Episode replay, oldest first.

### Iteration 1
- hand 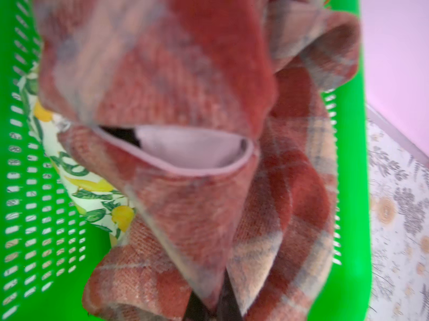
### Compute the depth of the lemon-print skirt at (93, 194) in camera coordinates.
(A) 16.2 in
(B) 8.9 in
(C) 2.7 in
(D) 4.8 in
(D)

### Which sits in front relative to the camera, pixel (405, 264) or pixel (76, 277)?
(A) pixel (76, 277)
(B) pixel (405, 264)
(A)

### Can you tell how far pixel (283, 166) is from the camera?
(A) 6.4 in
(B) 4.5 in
(B)

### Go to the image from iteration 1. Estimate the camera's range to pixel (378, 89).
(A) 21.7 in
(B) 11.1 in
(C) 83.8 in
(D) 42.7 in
(B)


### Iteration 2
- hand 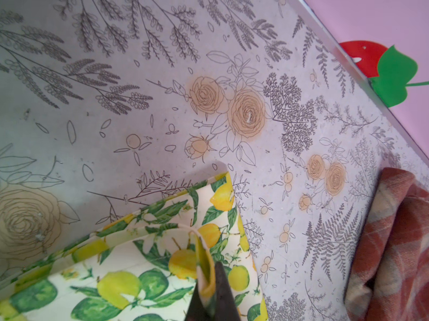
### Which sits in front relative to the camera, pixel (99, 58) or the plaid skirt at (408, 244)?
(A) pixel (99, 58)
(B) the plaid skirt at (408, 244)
(A)

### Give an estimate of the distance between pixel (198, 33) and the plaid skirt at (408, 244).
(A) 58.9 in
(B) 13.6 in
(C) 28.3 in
(B)

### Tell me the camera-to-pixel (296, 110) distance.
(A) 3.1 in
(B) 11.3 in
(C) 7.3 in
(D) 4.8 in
(C)

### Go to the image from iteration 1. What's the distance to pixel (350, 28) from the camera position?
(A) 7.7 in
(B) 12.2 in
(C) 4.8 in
(C)

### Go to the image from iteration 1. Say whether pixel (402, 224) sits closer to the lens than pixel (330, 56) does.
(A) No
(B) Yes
(A)

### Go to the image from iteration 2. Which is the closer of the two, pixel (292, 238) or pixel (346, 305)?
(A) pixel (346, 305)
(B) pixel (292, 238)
(B)

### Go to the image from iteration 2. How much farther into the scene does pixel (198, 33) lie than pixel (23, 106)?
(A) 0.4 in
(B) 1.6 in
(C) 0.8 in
(B)

